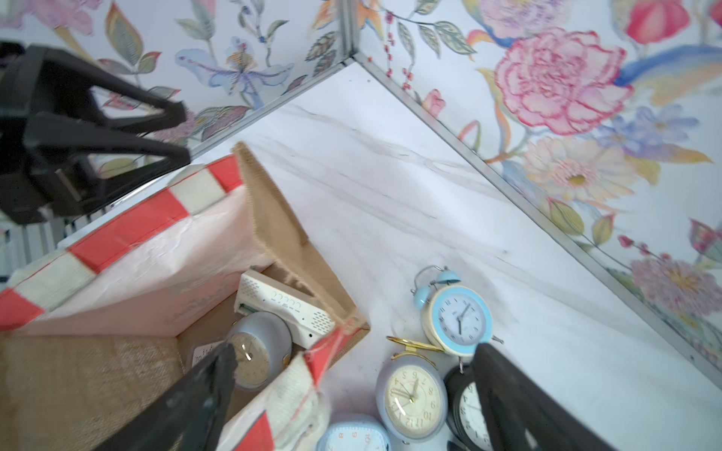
[INFO] the black clock seen at <464, 417> vertical alignment error from the gripper's centerline, hand camera (centimetres; use signs: + is down): 24
[INFO] the light-blue twin-bell alarm clock seen at <457, 315> left-right relation to gripper: right
[INFO] the pale blue round alarm clock seen at <354, 433> separation from fingertips (centimetres): 28
[INFO] camera-to-light-blue twin-bell alarm clock seen at <457, 315> distance (centimetres): 33
[INFO] gripper advance to level with the black clock seen at <464, 417> (centimetres): 11
[INFO] required lateral move for the black clock seen at <464, 417>: right
